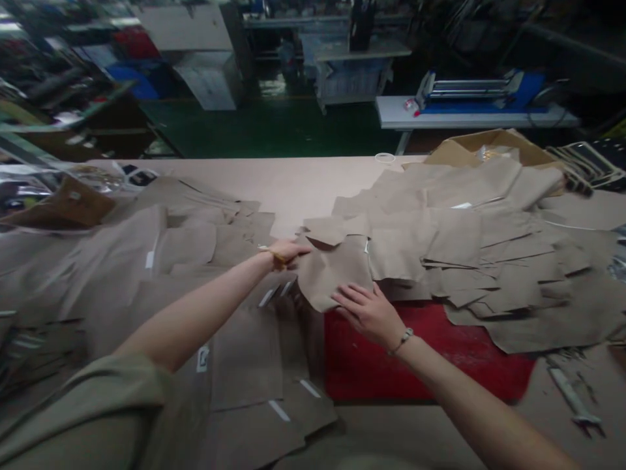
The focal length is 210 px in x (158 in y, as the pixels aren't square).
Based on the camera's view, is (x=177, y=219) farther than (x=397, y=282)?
Yes

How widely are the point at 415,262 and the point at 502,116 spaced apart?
158.6cm

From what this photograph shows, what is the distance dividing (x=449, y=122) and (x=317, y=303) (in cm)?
165.0

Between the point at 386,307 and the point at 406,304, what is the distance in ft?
0.603

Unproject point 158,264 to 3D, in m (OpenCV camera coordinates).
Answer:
(-0.413, 0.104, 0.573)

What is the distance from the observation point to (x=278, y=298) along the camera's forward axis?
0.549 m

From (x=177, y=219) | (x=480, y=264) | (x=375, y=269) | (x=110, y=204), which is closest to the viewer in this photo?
(x=375, y=269)

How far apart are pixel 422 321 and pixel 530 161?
86.5 cm

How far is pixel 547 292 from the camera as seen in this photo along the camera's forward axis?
48.7 centimetres

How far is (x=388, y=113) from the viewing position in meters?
1.322

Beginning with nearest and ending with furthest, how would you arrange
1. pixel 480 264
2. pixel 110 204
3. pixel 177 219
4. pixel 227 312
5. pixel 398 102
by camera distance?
1. pixel 227 312
2. pixel 480 264
3. pixel 177 219
4. pixel 110 204
5. pixel 398 102

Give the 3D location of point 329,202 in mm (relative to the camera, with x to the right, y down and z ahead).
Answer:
(66, -166, 789)

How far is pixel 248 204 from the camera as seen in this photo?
0.798 meters

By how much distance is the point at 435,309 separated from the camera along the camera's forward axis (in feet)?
1.641

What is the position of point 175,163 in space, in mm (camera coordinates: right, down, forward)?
(-625, -435, 971)

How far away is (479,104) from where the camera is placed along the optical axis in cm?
122.9

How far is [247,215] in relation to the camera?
756 millimetres

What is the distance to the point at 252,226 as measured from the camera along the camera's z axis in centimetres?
71.9

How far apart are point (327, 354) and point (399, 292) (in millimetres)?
259

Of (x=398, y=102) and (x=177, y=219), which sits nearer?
(x=177, y=219)

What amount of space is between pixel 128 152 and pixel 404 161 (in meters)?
1.949

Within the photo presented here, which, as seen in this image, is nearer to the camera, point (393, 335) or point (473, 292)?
point (393, 335)

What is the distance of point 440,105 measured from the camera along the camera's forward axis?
4.095 feet
